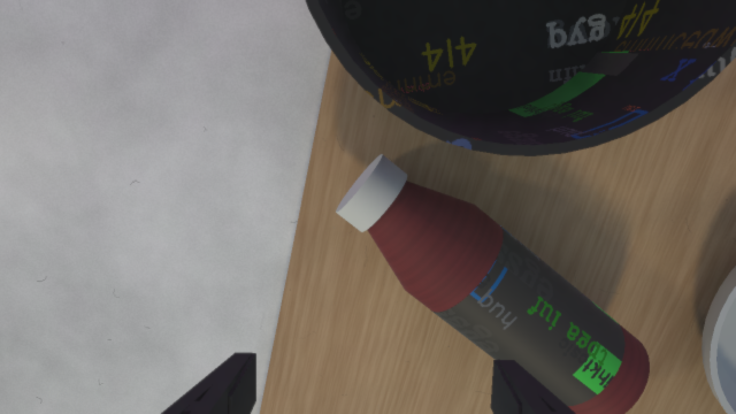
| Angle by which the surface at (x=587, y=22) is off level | 0° |
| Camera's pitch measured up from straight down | 16° |
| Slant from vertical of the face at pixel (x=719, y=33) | 2° |
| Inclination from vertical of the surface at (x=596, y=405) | 74° |
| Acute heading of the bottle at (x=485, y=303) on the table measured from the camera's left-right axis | 39° |
